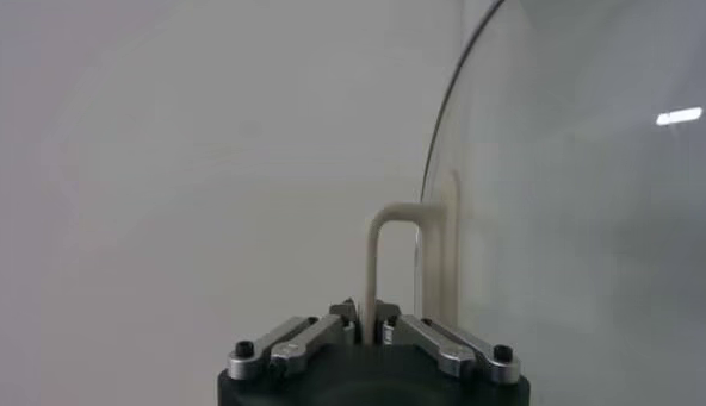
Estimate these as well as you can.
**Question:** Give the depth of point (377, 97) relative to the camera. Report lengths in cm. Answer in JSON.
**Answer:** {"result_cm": 58.1}

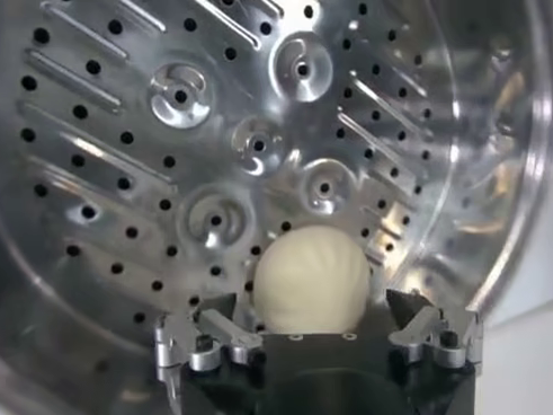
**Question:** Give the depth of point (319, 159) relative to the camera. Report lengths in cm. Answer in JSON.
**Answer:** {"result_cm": 23.8}

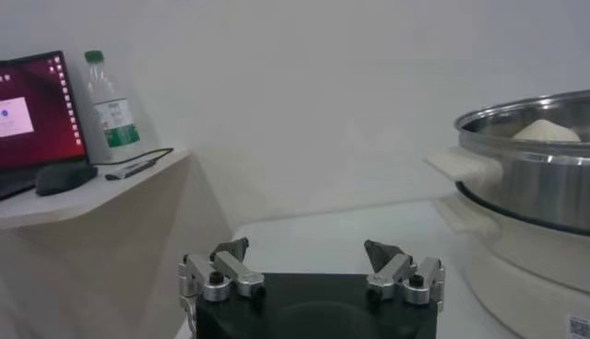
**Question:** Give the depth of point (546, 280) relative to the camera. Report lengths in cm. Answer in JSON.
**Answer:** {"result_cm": 27.7}

